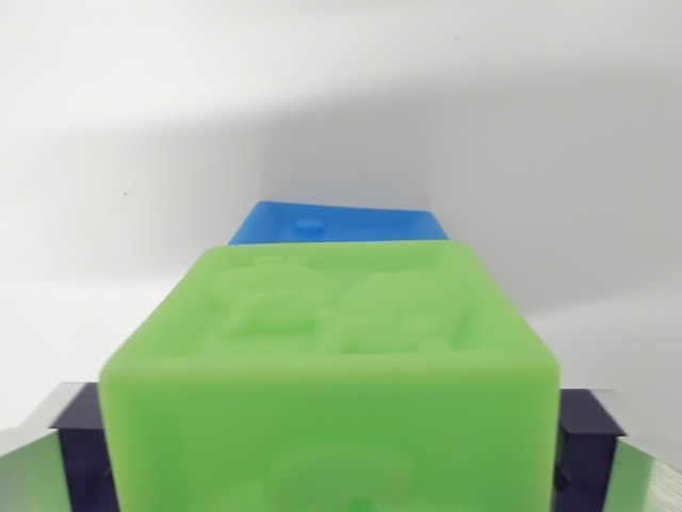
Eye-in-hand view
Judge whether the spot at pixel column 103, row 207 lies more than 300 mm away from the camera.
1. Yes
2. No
2. No
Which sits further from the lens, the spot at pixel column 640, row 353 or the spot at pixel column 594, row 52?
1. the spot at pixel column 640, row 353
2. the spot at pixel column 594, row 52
1. the spot at pixel column 640, row 353
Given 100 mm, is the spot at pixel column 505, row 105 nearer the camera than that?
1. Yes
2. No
2. No
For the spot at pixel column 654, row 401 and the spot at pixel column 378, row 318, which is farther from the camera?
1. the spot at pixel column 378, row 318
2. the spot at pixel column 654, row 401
2. the spot at pixel column 654, row 401
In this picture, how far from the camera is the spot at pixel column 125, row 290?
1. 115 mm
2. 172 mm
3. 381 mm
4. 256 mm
2. 172 mm
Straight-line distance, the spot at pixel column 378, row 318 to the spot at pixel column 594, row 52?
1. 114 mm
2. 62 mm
1. 114 mm
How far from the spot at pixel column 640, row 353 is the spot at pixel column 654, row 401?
19 mm
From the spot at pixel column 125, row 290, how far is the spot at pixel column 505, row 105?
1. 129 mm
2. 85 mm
1. 129 mm
